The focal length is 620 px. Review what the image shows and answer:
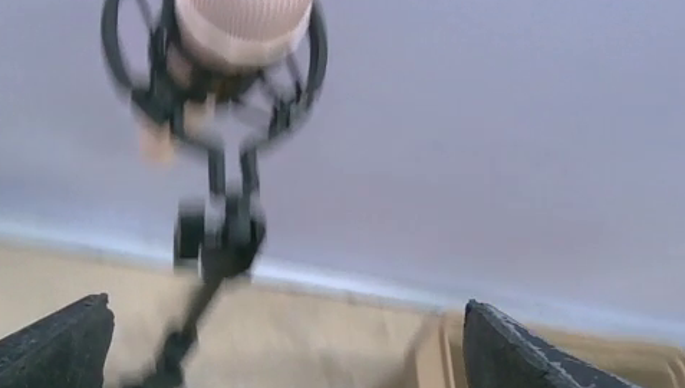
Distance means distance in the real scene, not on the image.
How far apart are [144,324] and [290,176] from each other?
173 mm

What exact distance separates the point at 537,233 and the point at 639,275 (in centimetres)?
15.0

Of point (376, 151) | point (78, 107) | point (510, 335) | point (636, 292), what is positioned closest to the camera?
point (510, 335)

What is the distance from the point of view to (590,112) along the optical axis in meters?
0.41

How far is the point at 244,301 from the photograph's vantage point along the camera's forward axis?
543 mm

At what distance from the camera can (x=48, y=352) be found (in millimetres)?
108

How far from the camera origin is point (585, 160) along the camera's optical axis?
45.5cm

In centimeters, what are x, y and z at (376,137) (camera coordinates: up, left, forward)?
(3.9, -2.3, 43.2)

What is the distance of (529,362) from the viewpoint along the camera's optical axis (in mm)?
105

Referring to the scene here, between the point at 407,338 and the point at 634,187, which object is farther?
the point at 407,338

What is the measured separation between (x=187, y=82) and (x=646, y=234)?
45.7 centimetres

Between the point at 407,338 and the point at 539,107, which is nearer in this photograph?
the point at 539,107

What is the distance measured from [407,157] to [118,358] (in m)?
0.27

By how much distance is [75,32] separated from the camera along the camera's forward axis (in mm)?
353

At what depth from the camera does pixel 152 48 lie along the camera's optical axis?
0.24m

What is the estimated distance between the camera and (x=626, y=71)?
14.99 inches

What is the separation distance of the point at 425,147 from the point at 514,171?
7.7 centimetres

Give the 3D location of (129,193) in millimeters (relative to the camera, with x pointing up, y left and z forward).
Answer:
(0, 170, 486)

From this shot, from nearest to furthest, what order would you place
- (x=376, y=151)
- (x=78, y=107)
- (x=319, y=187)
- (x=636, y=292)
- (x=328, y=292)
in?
(x=78, y=107)
(x=376, y=151)
(x=319, y=187)
(x=328, y=292)
(x=636, y=292)

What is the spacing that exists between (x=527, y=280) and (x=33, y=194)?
464mm

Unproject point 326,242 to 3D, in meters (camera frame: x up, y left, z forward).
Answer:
(-0.043, 0.015, 0.551)

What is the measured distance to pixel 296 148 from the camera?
0.44 m

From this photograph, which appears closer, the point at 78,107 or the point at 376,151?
the point at 78,107
